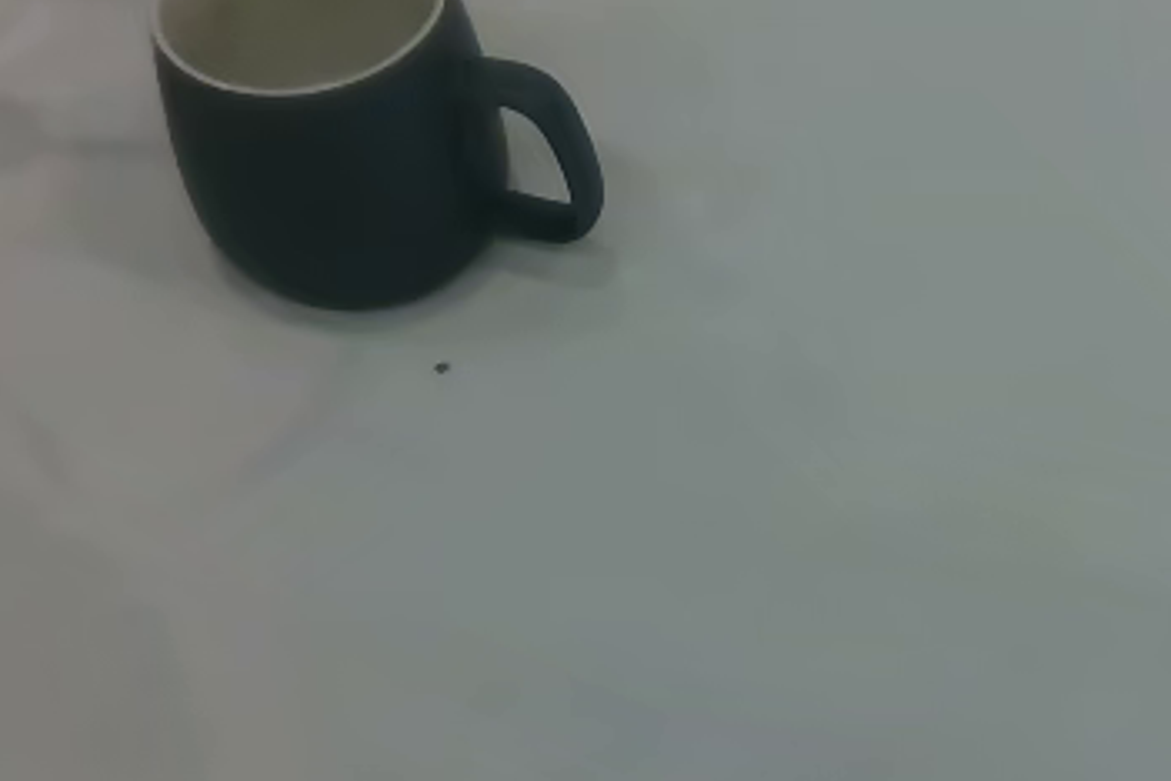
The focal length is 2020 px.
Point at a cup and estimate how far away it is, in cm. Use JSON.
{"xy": [331, 91], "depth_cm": 52.8}
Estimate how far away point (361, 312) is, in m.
0.598
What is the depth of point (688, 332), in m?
0.591
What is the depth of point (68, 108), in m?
0.645
